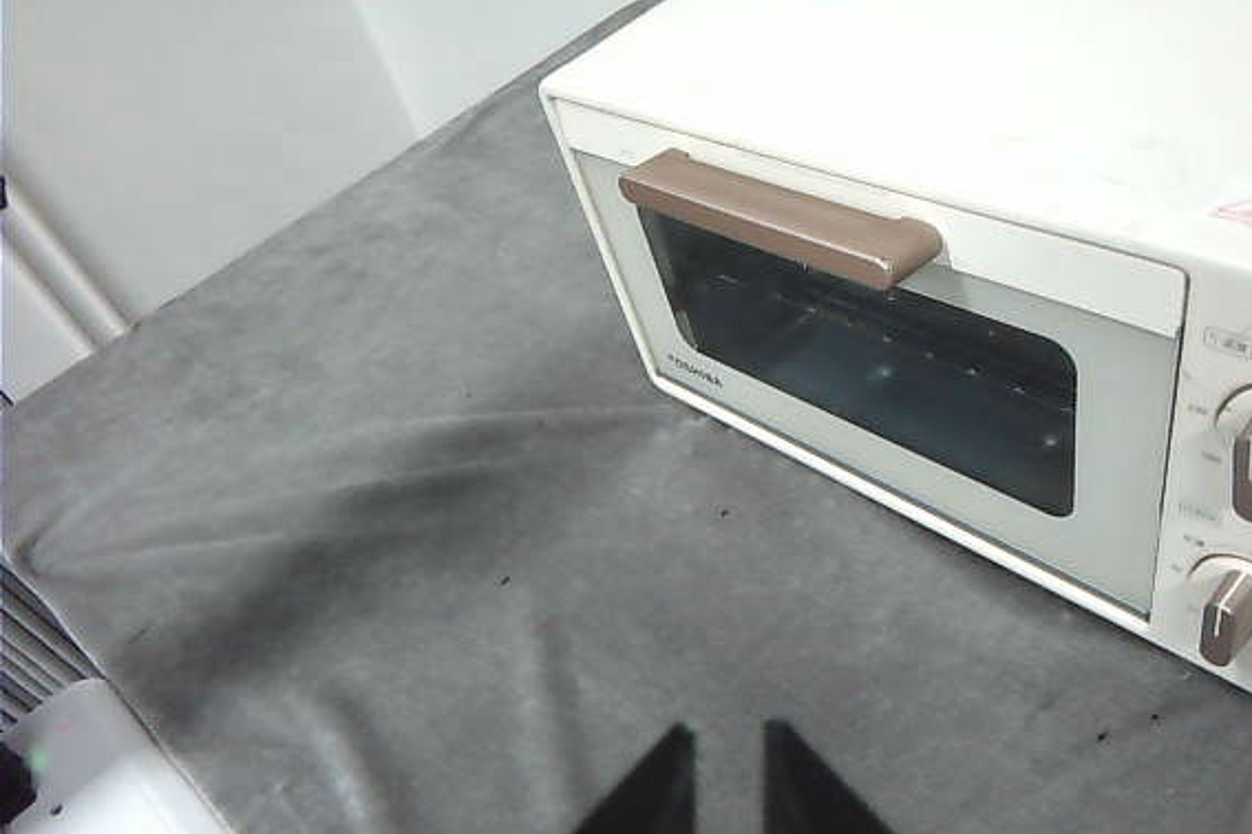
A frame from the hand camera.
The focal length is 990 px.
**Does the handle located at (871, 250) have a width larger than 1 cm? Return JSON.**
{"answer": true}

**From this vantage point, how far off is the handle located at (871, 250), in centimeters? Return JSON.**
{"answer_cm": 32.5}

